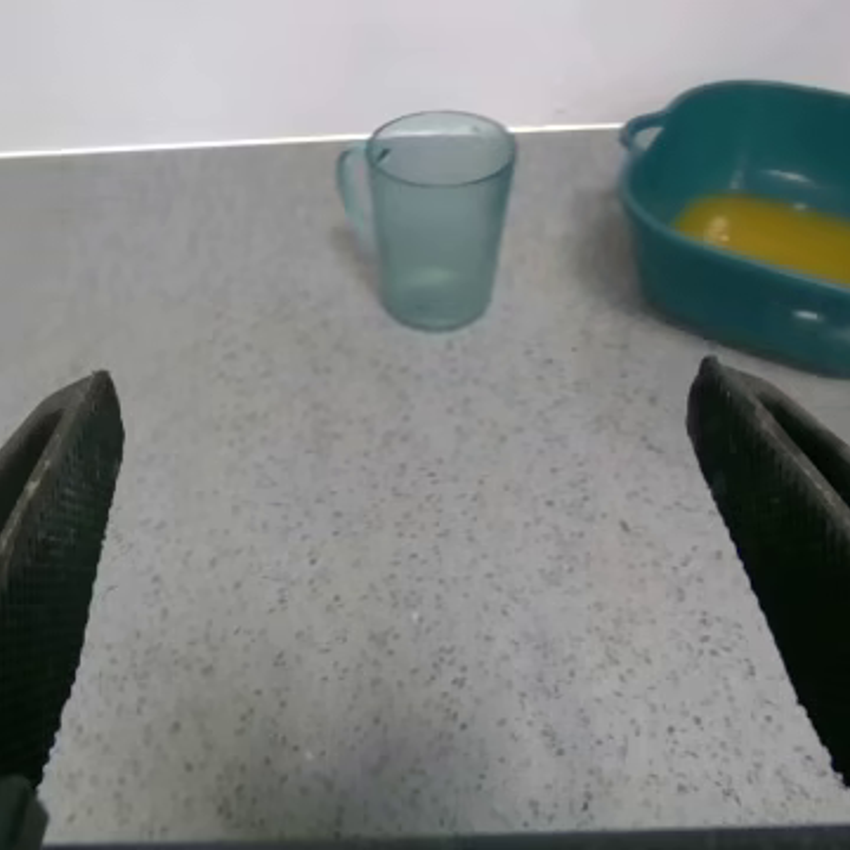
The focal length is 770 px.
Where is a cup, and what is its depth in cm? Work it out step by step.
Position in the image: (440, 218)
Edge pixels: (399, 321), (437, 112)
Apparent size = √((437 − 399)² + (321 − 112)²) = 212 px
Actual size ≈ 12.5 cm
Distance from the camera = focal length × actual size / apparent size = 770 × 12.5 / 212 = 45.4 cm
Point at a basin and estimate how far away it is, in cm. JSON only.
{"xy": [837, 173], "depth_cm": 51.1}
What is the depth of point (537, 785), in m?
0.302
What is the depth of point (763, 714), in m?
0.315
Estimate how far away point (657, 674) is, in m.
0.329
